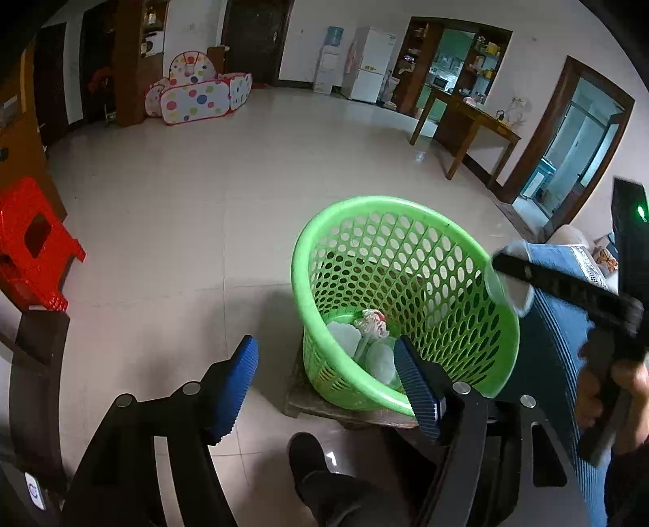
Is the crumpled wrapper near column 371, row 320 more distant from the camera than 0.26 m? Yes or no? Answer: Yes
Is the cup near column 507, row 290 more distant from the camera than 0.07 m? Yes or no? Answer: Yes
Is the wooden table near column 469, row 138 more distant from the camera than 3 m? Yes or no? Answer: No
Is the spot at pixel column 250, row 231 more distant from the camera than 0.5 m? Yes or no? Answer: Yes
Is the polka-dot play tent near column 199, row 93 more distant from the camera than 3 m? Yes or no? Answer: No
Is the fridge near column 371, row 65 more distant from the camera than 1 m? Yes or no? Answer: Yes
